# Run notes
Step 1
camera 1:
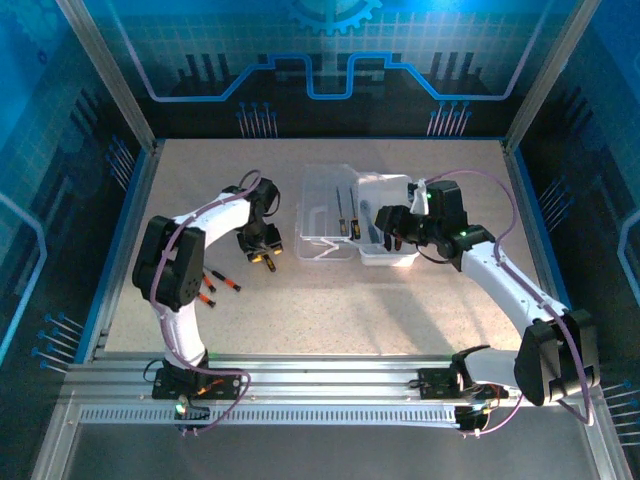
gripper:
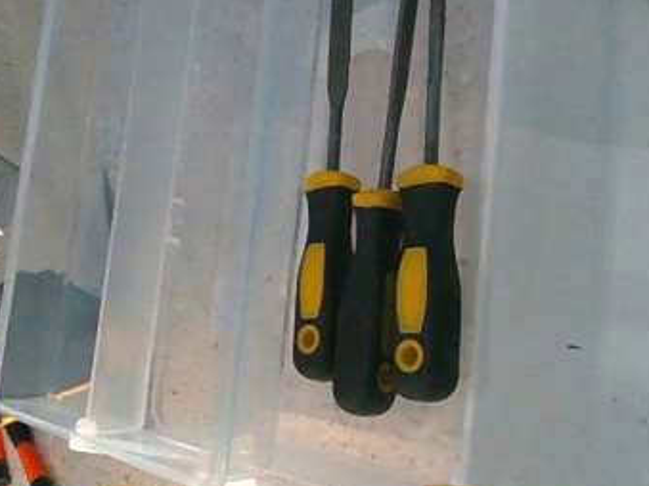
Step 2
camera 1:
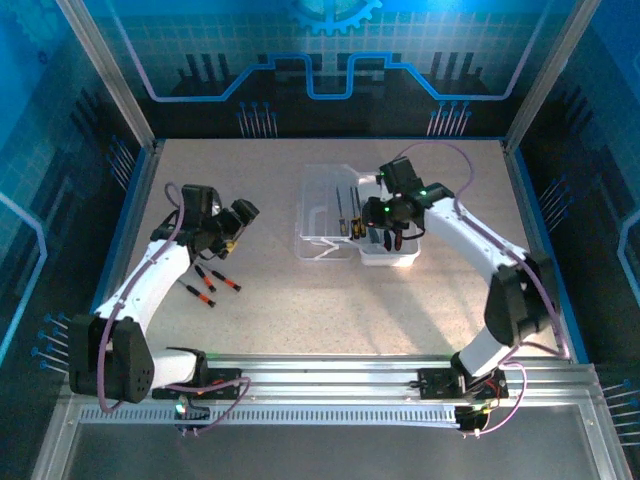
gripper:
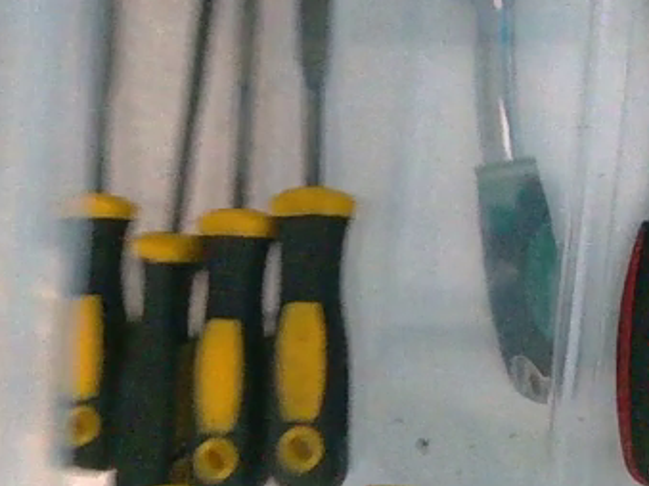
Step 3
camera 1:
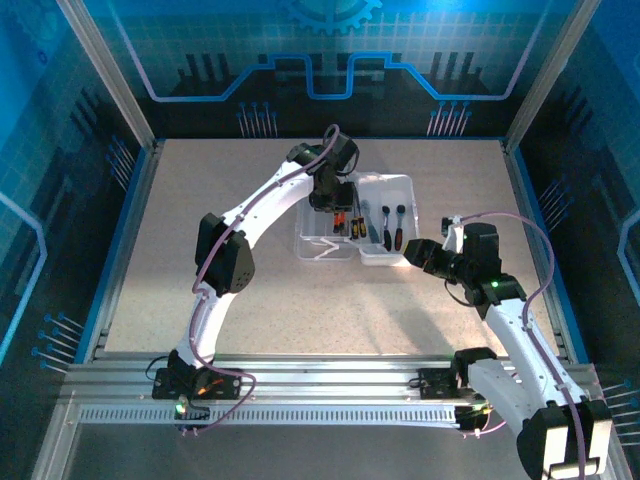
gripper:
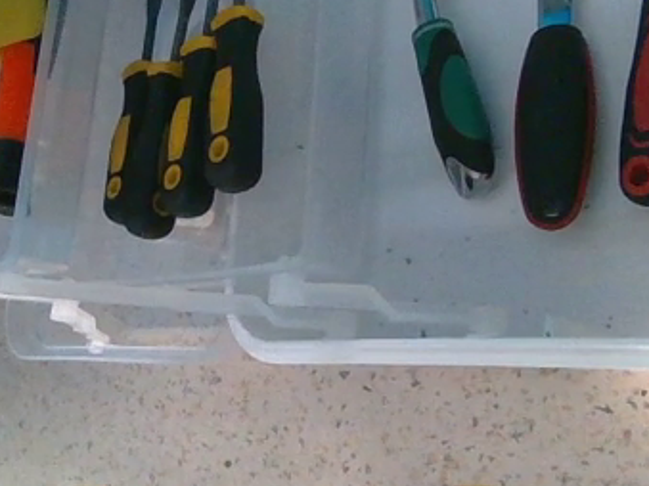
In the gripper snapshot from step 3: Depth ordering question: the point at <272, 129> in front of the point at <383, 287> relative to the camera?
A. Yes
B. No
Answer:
A. Yes
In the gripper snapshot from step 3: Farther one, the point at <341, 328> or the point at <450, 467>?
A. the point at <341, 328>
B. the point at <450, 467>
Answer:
B. the point at <450, 467>
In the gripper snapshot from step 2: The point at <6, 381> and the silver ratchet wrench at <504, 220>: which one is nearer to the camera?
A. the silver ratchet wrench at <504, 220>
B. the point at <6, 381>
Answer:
A. the silver ratchet wrench at <504, 220>
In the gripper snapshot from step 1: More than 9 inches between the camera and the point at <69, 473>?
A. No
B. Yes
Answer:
B. Yes
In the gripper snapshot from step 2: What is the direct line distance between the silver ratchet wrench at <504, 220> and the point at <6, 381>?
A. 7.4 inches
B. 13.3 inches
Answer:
A. 7.4 inches
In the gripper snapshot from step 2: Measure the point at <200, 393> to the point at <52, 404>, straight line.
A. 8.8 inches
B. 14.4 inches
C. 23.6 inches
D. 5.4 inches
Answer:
D. 5.4 inches
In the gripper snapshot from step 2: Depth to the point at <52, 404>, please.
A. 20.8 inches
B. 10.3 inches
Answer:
B. 10.3 inches
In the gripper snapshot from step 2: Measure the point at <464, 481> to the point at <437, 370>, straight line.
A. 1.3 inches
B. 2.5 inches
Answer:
A. 1.3 inches
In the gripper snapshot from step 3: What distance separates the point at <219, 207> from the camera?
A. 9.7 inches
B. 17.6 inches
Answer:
A. 9.7 inches
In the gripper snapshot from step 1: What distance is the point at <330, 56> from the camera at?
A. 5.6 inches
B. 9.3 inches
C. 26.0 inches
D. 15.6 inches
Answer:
B. 9.3 inches
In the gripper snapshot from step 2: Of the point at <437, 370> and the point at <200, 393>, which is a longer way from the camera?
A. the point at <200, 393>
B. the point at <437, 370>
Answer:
B. the point at <437, 370>
